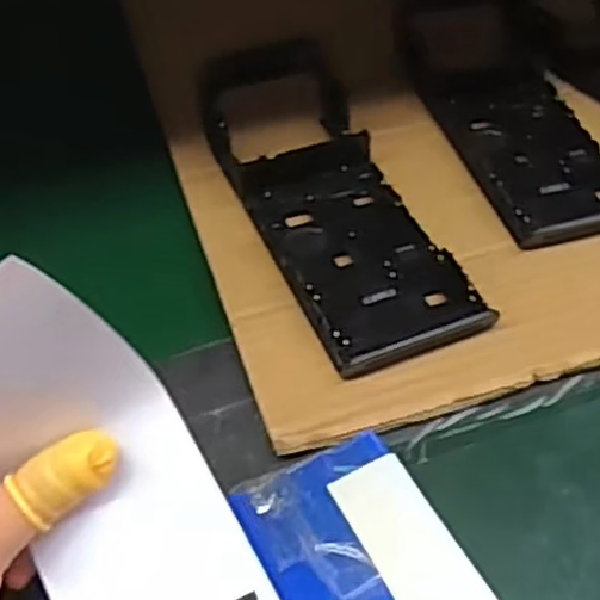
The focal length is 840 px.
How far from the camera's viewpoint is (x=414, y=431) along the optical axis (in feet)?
1.17

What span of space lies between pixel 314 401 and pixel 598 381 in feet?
0.41

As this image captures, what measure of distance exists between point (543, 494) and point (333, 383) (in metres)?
0.10

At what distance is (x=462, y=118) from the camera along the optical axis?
49.4cm

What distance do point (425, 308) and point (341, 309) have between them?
38mm

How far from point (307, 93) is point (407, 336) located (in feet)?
0.63

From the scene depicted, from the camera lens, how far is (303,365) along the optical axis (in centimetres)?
37.5

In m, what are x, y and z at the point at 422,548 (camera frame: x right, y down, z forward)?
(0.046, 0.093, 0.316)

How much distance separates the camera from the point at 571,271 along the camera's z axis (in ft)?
1.33

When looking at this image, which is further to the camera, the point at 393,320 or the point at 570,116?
the point at 570,116

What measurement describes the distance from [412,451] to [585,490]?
71mm

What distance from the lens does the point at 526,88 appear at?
0.51 meters

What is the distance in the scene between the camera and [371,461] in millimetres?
341

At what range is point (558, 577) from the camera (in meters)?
0.32

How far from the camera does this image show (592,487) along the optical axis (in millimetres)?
339

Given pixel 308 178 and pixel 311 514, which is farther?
pixel 308 178

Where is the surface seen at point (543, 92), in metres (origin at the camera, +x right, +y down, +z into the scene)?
(0.148, -0.126, 0.503)

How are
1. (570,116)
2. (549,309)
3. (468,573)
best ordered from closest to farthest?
(468,573)
(549,309)
(570,116)

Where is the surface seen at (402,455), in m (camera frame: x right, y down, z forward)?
(0.042, 0.064, 0.349)

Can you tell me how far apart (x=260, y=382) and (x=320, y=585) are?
0.311 feet

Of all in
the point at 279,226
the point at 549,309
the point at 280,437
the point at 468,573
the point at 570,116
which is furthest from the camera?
the point at 570,116

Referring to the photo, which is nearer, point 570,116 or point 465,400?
point 465,400

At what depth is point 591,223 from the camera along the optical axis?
42.1 cm
